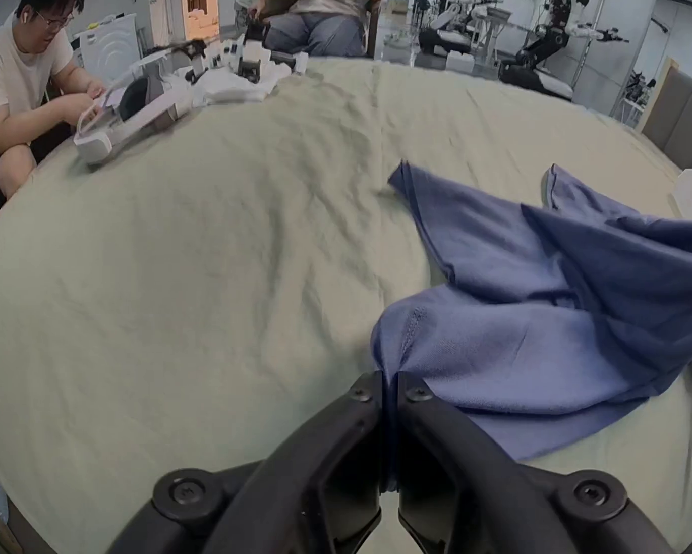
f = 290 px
1. Pick the nearer of the point at <378, 99> and the point at <195, 284>.
the point at <195, 284>
2. In this picture, how far from the camera is the point at <182, 62>? No need to be exact.
0.57 m
3. Next, the distance between the point at <195, 284> and the point at <378, 99>. No need to be exact.
0.47 m
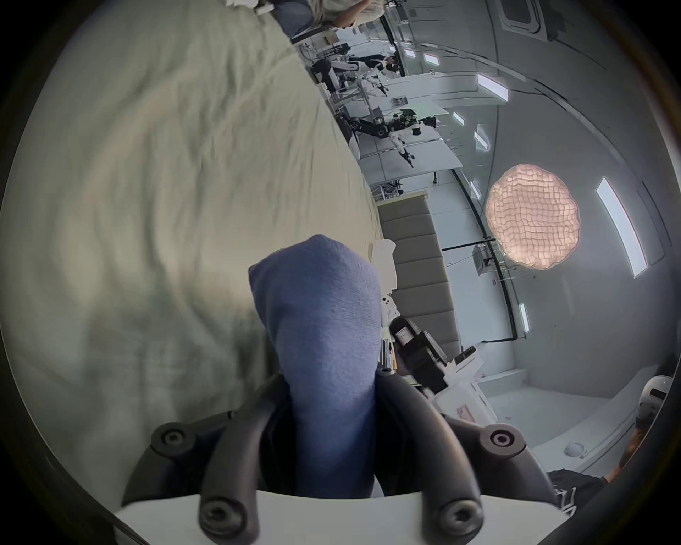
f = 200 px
4. Pick the nearer of the point at <218, 385> and the point at <310, 218>.
the point at <218, 385>
5. In this picture, how far from the camera is the point at <427, 252>? No need to be exact.
1.12 m
6. Next, the distance between the point at <205, 307> and the point at <310, 218>. No need to be exact.
0.26 m
